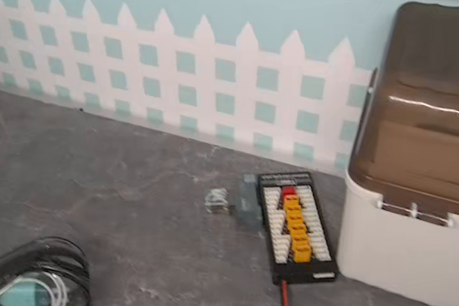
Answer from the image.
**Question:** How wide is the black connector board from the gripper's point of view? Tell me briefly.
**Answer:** Close to 2.6 inches.

